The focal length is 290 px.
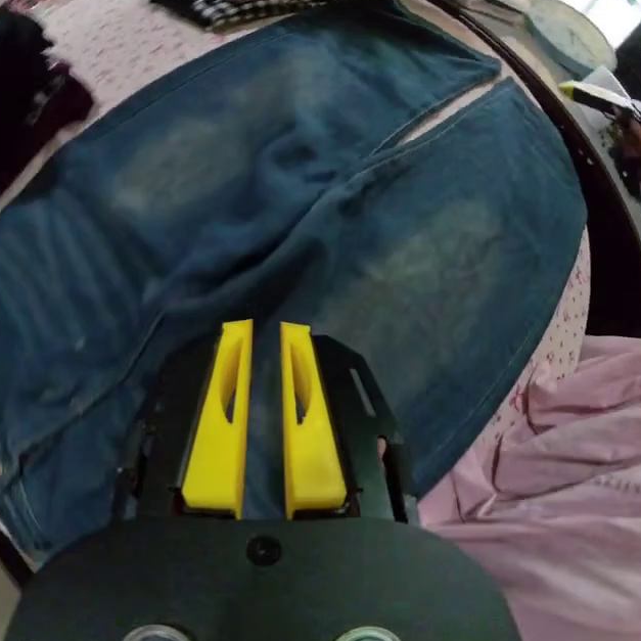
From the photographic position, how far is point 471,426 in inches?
10.31

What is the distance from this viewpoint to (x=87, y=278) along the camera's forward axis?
20.8cm

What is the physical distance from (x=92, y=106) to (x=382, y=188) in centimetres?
38.4

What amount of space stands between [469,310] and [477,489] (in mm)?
195

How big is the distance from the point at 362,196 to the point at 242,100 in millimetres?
182

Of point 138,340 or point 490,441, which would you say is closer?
point 138,340

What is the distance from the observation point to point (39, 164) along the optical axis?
0.210 m

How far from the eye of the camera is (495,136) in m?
0.330

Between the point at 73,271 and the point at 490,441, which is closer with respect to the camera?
the point at 73,271

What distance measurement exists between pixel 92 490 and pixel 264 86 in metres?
0.458

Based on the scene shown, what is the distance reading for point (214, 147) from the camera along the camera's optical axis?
25.3 centimetres

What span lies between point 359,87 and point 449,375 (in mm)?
359

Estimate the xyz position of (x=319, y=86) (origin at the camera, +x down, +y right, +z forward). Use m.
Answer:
(-0.292, 0.012, 0.293)

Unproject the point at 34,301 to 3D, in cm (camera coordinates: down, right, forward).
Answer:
(-2.2, -27.5, 18.8)

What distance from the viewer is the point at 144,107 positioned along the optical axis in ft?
0.807

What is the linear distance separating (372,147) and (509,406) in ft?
1.066

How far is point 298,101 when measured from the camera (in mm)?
283

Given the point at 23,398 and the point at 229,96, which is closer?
the point at 23,398

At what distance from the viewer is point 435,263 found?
0.275 meters

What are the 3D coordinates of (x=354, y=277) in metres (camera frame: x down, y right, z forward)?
(-0.038, 0.031, 0.257)

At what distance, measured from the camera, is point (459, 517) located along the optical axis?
0.255 m
